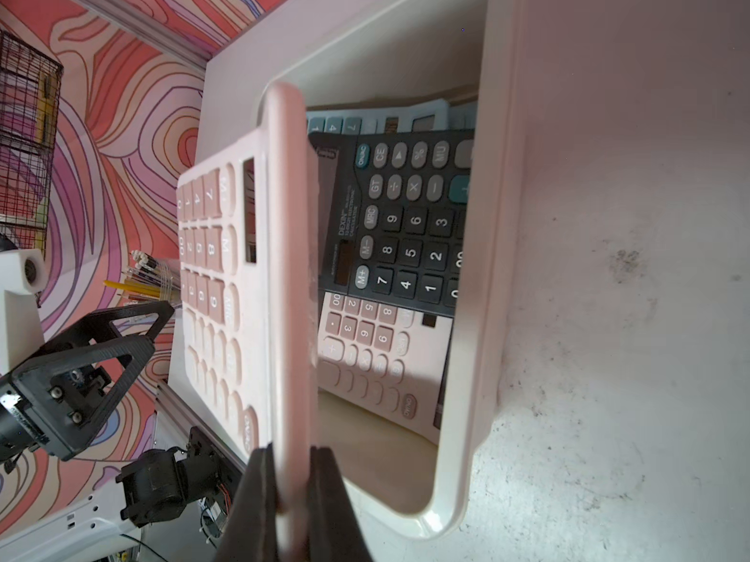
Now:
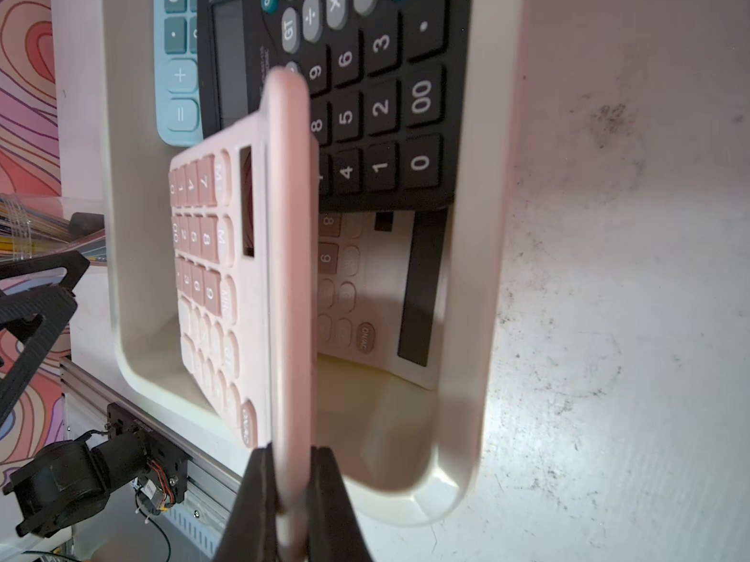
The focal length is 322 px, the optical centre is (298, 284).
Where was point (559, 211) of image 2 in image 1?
[584, 328]
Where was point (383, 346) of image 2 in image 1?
[422, 416]
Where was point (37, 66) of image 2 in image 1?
[182, 158]
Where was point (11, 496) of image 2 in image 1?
[120, 485]
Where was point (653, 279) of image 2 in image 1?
[670, 400]
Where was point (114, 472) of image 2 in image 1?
[191, 486]
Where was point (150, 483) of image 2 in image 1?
[216, 505]
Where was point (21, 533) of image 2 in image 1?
[123, 517]
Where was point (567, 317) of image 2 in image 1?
[593, 421]
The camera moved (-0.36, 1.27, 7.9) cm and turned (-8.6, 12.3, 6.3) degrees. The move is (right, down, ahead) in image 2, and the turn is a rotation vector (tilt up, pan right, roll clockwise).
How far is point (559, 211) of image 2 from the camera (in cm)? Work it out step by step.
Match in image 1: (584, 328)
Lens distortion: small
With the camera's turn undone = (584, 328) rotated by (8.6, -12.3, -6.3) degrees = (479, 253)
Parallax in x = 479 - 559 = -80 px
Pixels from centre = 479 - 298 = 181 px
Depth = (focal length * move right - pixels from centre * move ahead) / parallax = (322 * (-0.36) - 181 * 7.9) / (-80) = (-115.92 - 1429.9) / (-80) = -1545.82 / (-80) = 19.3 cm
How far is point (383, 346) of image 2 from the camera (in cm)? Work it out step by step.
Match in image 1: (422, 416)
Lens distortion: small, but non-square pixels can throw off triangulation
Depth: about 19.2 cm
